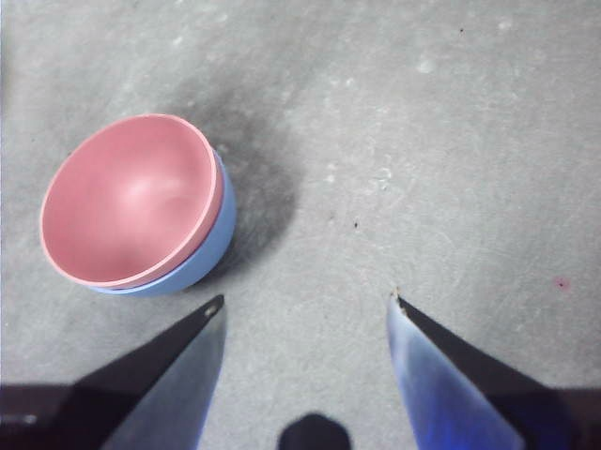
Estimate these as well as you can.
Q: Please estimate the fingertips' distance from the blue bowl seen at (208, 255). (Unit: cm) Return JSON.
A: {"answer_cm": 20.2}
